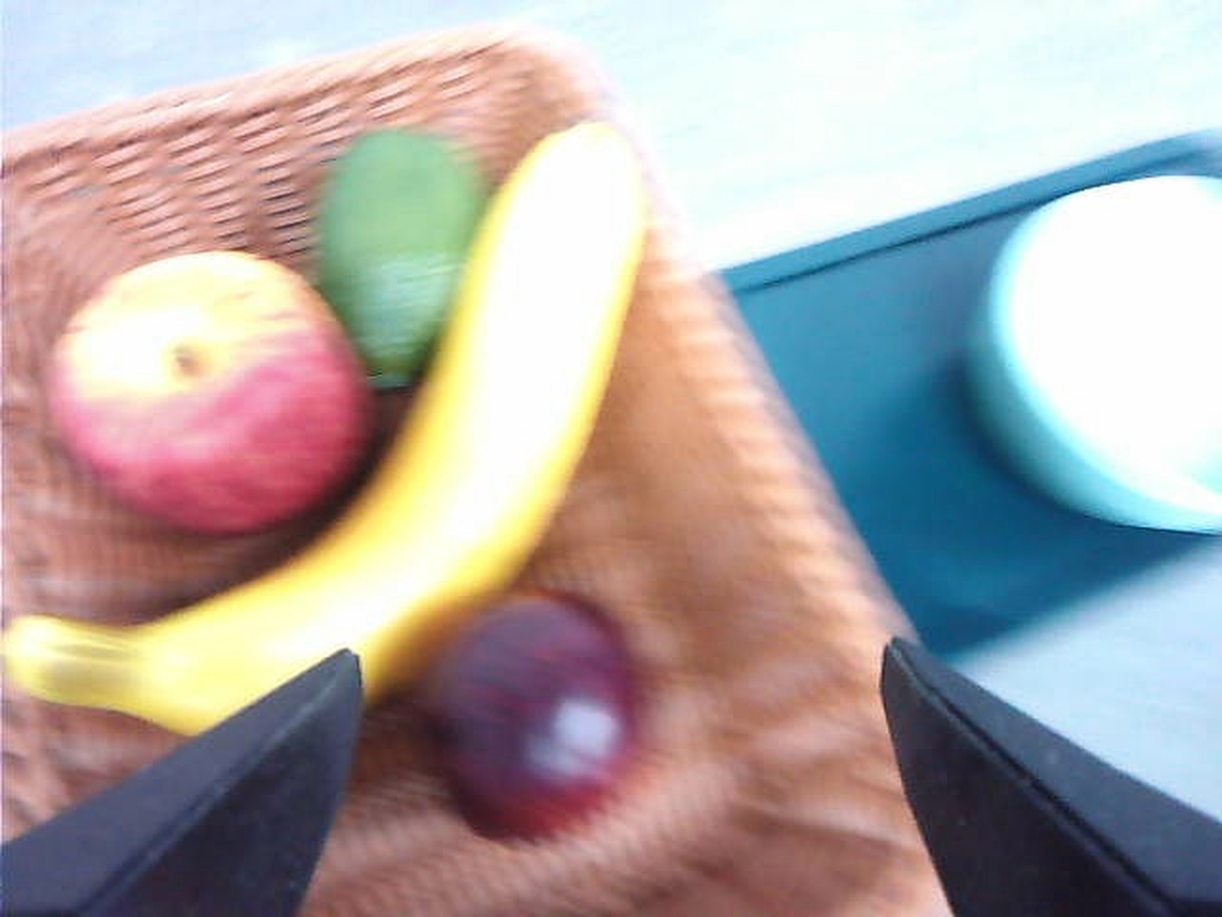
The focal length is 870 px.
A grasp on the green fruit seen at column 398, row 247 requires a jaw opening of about 43mm.
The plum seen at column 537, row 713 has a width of 46mm.
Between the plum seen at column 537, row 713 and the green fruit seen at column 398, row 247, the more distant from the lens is the green fruit.
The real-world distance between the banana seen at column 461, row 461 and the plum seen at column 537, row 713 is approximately 72mm.
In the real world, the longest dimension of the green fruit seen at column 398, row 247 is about 68mm.
